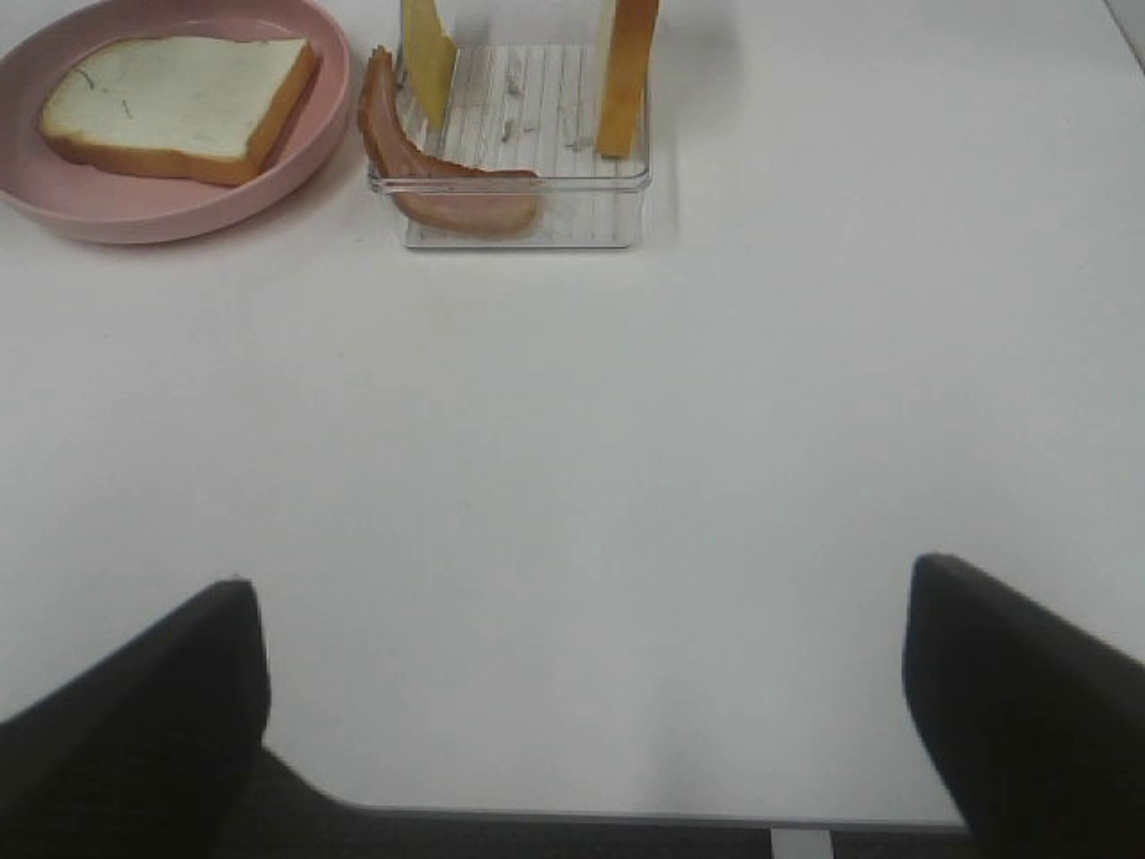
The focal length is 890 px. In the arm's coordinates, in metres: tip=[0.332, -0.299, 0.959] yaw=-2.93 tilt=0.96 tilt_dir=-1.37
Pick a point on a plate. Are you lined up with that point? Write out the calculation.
Plate: at (90, 204)
Going straight down, the gripper lands at: (546, 854)
Error right in the image ≈ -0.236 m
Error up in the image ≈ 0.301 m
Image right, in the arm's axes = (cos(yaw), sin(yaw)) = (cos(-2.93), sin(-2.93)) = (-0.978, -0.210)
Image up, in the arm's axes = (-sin(yaw), cos(yaw)) = (0.210, -0.978)
Move = error right × image right + error up × image up = -0.236 × (-0.978, -0.210) + 0.301 × (0.210, -0.978) = (0.294, -0.245) m
New position = tip + move = (0.332, -0.299) + (0.294, -0.245) = (0.626, -0.544) m
Length of the move = √(0.294² + (-0.245)²) = 0.383 m
Lined up (within 0.02 m)? 0.383 ≥ 0.02, so no
